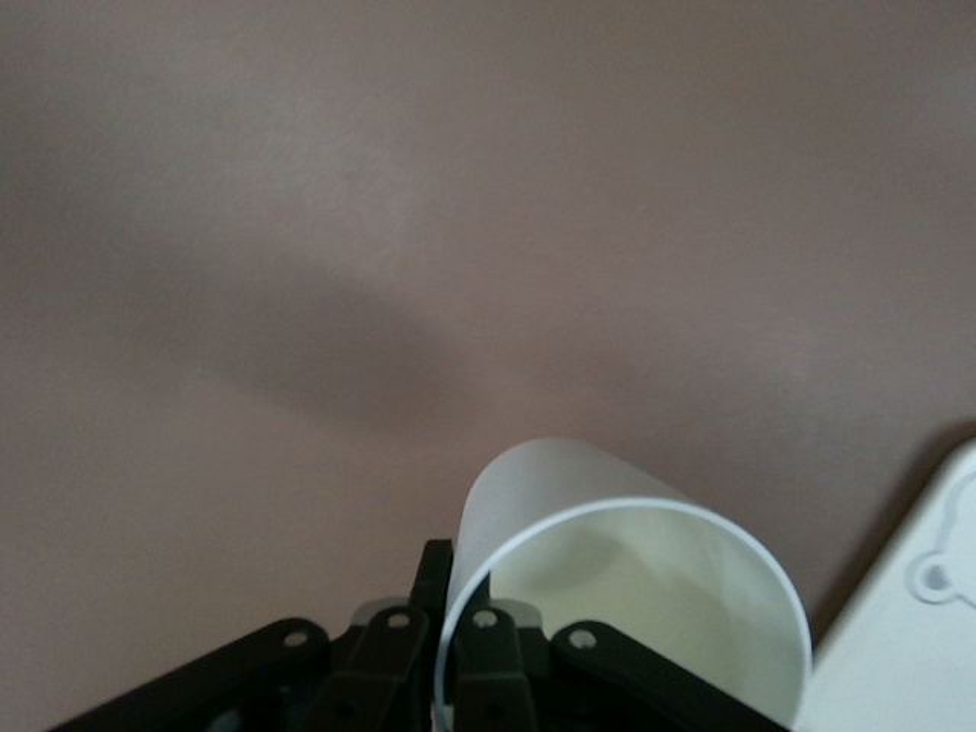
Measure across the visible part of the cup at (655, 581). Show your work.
Actual size ≈ 7.8 cm
Edge pixels: (450, 584), (788, 580)
Size in the image = √((788 − 450)² + (584 − 580)²) = 338 px
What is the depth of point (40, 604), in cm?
33.7
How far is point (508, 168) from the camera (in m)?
0.29
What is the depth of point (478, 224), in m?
0.30
